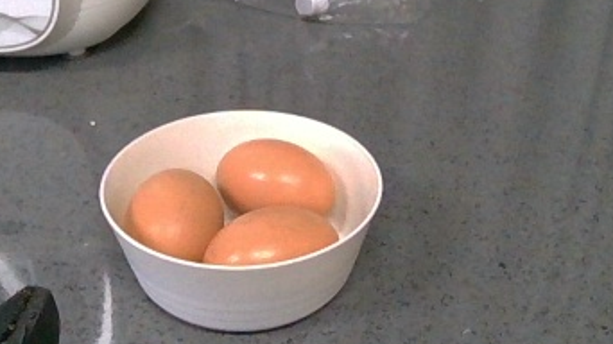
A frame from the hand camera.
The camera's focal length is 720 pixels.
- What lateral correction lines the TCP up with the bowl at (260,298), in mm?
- 14 millimeters left
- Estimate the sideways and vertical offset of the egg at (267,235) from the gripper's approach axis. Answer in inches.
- 0.5 inches left, 3.8 inches down
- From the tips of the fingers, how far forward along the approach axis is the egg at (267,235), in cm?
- 14.5 centimeters
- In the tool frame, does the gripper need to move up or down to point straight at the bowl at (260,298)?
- down
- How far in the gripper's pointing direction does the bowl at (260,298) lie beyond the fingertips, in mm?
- 129 millimeters
